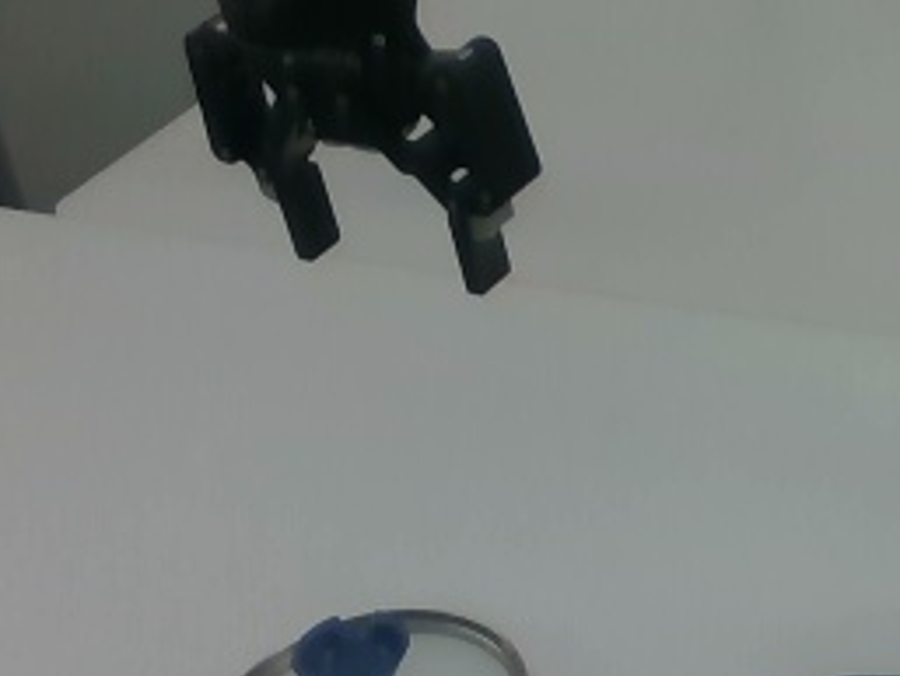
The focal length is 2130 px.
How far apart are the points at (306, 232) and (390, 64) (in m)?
0.12
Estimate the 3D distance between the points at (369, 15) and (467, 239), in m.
0.10
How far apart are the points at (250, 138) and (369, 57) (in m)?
0.10
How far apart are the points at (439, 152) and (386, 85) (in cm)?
3.3
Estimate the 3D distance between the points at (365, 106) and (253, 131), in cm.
9.4
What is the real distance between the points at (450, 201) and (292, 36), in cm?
8.6
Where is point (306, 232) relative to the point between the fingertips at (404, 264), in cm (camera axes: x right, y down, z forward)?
-4.2, -1.4, 1.1
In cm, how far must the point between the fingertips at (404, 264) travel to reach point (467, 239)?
5.6
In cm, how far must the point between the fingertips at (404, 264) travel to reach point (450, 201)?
6.7
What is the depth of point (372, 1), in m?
0.78
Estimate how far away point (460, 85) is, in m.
0.78
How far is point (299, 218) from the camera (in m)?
0.88
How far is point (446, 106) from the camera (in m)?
0.79
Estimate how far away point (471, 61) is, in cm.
78.2
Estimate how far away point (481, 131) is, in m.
0.79
